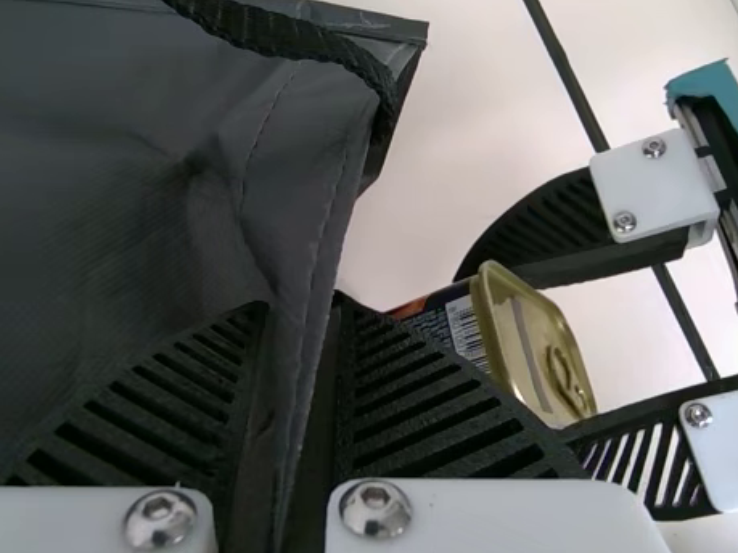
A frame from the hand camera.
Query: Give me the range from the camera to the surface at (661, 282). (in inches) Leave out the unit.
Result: 20.1
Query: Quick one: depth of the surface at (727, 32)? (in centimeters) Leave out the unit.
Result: 65.5
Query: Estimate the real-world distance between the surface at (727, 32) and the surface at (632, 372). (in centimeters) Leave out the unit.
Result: 41.2
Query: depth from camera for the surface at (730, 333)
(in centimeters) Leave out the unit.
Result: 53.8
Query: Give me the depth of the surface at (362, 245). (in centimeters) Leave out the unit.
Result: 38.8
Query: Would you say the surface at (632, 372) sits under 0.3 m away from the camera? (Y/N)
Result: N
